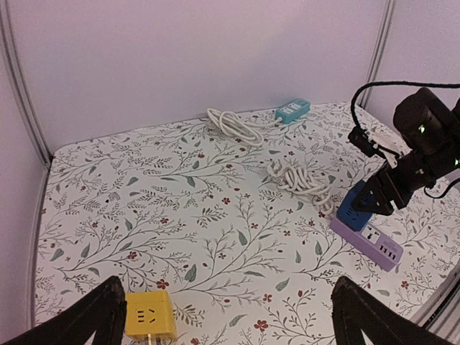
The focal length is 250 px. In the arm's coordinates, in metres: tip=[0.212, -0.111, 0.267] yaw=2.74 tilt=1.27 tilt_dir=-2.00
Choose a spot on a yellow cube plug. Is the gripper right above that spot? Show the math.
Yellow cube plug: pixel (149, 309)
Spot straight below the gripper: below the image
Offset right in the image ≈ -0.083 m
Offset up in the image ≈ 0.043 m
Image right, in the arm's axes = (cos(yaw), sin(yaw)) = (cos(2.74), sin(2.74)) = (-0.920, 0.391)
Image up, in the arm's axes = (-sin(yaw), cos(yaw)) = (-0.391, -0.920)
Move = offset right × image right + offset up × image up = -0.083 × (-0.920, 0.391) + 0.043 × (-0.391, -0.920) = (0.060, -0.072) m
Target = tip + move = (0.212, -0.111) + (0.060, -0.072) = (0.272, -0.183) m
Length of the move = √(0.060² + (-0.072)²) = 0.094 m
Lined up (within 0.02 m)? 0.094 ≥ 0.02, so no
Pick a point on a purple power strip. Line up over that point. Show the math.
Purple power strip: pixel (374, 244)
Spot straight below the gripper: below the image
Offset right in the image ≈ 0.288 m
Offset up in the image ≈ 0.157 m
Image right, in the arm's axes = (cos(yaw), sin(yaw)) = (cos(2.74), sin(2.74)) = (-0.920, 0.391)
Image up, in the arm's axes = (-sin(yaw), cos(yaw)) = (-0.391, -0.920)
Move = offset right × image right + offset up × image up = 0.288 × (-0.920, 0.391) + 0.157 × (-0.391, -0.920) = (-0.326, -0.032) m
Target = tip + move = (0.212, -0.111) + (-0.326, -0.032) = (-0.114, -0.143) m
Length of the move = √((-0.326)² + (-0.032)²) = 0.328 m
Lined up before moving (within 0.02 m)? 0.328 ≥ 0.02, so no
